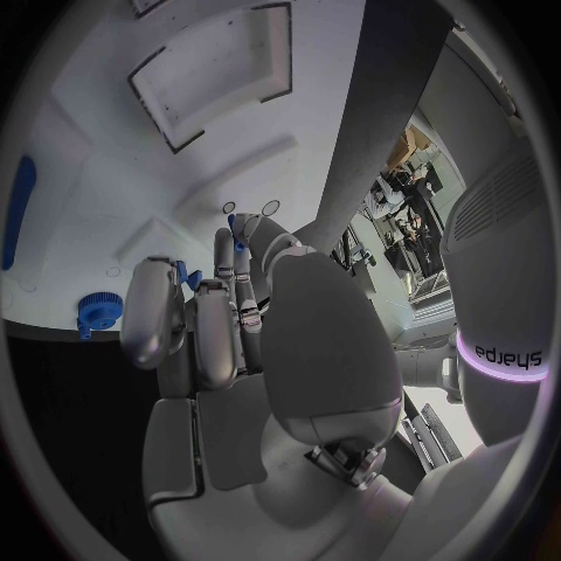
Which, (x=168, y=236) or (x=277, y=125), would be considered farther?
(x=168, y=236)

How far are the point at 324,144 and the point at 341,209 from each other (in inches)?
8.07

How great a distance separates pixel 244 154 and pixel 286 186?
59 mm

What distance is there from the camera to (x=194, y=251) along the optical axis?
0.517 ft

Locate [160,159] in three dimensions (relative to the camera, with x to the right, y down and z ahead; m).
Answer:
(-0.071, -0.059, 0.069)

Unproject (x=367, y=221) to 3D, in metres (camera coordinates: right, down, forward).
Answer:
(1.959, -1.018, 2.977)

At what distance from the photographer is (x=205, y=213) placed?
0.402ft

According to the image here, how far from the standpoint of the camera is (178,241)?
0.131 meters

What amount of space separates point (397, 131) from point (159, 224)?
311mm

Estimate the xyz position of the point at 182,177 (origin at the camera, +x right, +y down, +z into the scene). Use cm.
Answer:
(-6.6, -5.7, 8.8)

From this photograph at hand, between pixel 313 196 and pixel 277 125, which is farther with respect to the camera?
pixel 313 196

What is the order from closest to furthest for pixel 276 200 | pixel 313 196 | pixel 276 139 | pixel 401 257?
pixel 276 139 → pixel 276 200 → pixel 313 196 → pixel 401 257

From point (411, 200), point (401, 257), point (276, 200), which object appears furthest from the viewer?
point (401, 257)

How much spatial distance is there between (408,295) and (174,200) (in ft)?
13.090

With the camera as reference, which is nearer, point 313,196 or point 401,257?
point 313,196

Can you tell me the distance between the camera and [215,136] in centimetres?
7.8

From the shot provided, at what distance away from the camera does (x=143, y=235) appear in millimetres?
98

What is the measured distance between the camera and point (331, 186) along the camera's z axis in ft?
0.696

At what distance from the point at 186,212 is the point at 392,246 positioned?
360.2 centimetres

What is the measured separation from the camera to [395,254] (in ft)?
8.771

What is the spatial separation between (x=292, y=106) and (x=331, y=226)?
30.6 centimetres

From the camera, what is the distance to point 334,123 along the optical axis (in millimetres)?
109

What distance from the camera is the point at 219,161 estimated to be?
9.5 cm
